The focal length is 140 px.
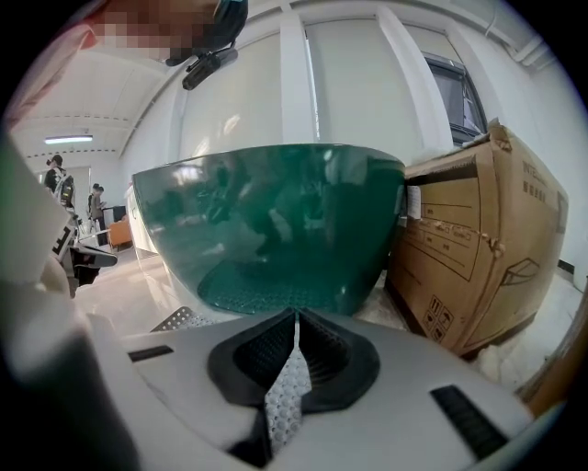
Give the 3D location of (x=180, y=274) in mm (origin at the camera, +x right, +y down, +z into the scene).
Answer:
(-464, 141, 453)

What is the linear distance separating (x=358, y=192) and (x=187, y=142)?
208.9 centimetres

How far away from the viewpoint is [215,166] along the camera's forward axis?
0.273 meters

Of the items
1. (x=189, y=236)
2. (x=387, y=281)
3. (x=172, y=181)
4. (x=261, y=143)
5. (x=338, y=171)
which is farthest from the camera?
(x=261, y=143)

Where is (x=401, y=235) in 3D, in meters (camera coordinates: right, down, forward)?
(0.403, -0.013, 0.459)

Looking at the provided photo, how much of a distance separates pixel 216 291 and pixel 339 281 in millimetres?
423

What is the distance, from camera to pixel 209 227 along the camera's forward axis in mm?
337

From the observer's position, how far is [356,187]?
27.3 cm

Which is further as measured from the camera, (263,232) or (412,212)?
(412,212)

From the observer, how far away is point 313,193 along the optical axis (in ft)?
0.906

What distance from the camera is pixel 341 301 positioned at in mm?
406

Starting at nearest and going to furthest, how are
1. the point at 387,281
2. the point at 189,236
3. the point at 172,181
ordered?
the point at 172,181
the point at 189,236
the point at 387,281

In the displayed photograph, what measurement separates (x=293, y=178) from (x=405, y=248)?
1.518 feet

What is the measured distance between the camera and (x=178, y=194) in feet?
1.014

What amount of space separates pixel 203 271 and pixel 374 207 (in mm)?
542

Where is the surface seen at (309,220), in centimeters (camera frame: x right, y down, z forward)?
(2.7, -4.1, 29.8)

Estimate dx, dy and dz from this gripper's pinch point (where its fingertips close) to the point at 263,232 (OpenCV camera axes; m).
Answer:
(-0.072, -0.069, 0.217)

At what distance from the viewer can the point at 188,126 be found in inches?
47.32

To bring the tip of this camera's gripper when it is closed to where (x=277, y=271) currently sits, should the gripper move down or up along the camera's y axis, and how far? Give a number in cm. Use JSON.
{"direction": "down", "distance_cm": 3.4}

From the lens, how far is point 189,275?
0.438 metres

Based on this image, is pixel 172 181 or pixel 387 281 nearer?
pixel 172 181

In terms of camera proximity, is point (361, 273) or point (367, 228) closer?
point (367, 228)

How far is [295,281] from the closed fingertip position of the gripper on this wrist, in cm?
27.6

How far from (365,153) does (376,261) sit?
11.46 inches

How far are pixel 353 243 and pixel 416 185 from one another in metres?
0.277

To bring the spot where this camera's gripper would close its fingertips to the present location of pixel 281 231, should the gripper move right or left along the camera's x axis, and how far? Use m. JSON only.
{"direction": "left", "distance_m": 0.027}

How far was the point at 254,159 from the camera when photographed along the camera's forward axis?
26.2cm
